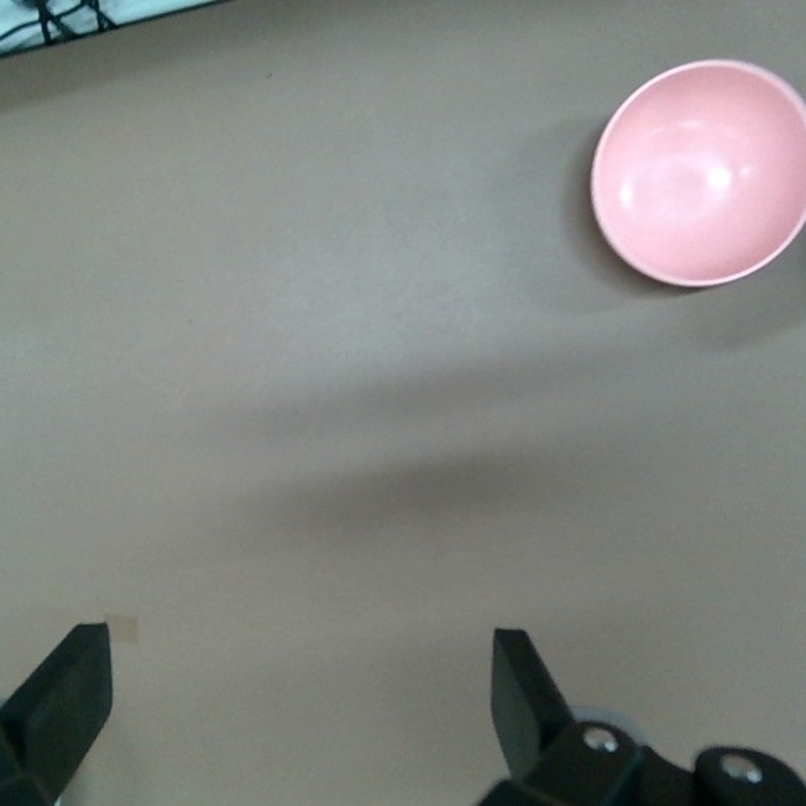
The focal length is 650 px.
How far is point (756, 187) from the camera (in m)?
0.42
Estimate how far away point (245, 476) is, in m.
0.51
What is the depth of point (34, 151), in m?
0.49
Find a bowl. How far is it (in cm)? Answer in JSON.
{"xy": [709, 155], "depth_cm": 43.0}
